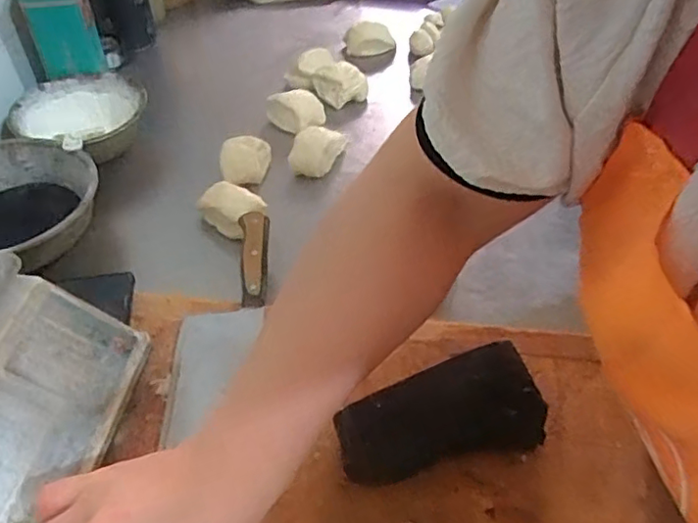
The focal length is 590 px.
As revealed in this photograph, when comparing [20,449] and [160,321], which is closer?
[20,449]

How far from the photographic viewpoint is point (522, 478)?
17.85 inches

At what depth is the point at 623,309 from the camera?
0.279 m

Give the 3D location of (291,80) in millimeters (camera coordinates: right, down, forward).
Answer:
(-85, -268, 879)

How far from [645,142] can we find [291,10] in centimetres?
89.7

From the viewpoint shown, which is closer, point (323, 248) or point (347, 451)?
point (323, 248)

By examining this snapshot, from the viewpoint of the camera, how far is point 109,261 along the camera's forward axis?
2.132ft

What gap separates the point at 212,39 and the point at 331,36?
7.94 inches

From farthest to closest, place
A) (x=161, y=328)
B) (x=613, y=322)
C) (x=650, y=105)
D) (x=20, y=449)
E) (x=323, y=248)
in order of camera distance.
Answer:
(x=161, y=328) → (x=20, y=449) → (x=323, y=248) → (x=613, y=322) → (x=650, y=105)

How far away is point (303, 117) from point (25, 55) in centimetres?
37.3

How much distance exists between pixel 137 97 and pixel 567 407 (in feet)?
2.050

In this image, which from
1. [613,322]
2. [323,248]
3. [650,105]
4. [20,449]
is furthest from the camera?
[20,449]

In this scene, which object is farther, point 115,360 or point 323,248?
point 115,360

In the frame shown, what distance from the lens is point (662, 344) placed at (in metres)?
0.258

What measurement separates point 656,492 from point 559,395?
98 millimetres

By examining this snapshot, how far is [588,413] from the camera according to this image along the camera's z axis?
0.482m

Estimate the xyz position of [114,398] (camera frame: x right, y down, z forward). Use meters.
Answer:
(-0.186, 0.108, 0.469)

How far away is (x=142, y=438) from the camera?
478mm

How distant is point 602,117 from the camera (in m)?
0.264

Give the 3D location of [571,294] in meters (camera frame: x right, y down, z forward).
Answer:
(0.229, 0.034, 0.612)

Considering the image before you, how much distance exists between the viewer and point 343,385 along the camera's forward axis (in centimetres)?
35.1

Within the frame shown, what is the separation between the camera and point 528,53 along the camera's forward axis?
28.2cm

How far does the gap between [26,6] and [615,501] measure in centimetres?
78.5
